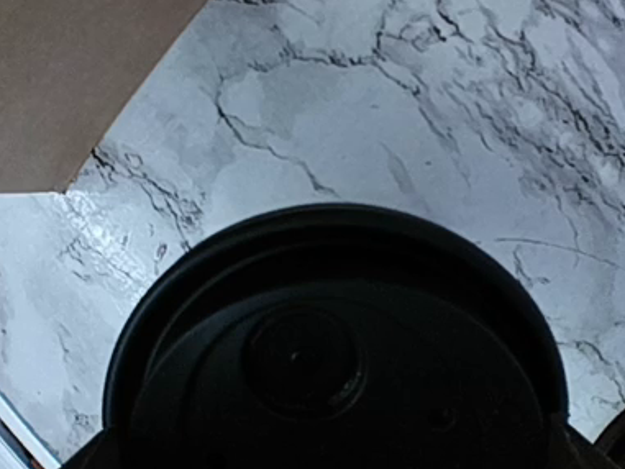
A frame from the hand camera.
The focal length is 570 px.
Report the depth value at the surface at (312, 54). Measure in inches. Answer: Close to 7.8 in.
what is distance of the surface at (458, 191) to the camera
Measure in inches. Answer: That's 8.0 in.
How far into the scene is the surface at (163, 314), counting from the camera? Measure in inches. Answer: Roughly 3.9 in from the viewpoint.
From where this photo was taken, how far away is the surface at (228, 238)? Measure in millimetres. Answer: It's 97 mm away.
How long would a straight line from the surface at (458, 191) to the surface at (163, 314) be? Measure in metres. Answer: It comes to 0.136 m.
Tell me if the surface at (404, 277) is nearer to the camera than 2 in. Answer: no
